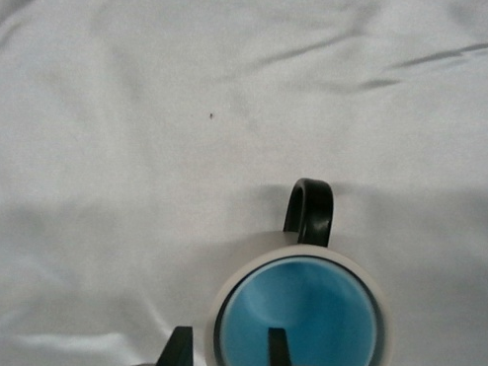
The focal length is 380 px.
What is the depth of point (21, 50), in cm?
24.6
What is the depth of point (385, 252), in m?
0.272
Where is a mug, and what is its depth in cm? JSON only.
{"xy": [303, 289], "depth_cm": 25.4}
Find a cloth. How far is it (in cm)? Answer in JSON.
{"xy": [129, 122], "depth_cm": 25.5}
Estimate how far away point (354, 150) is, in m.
0.263
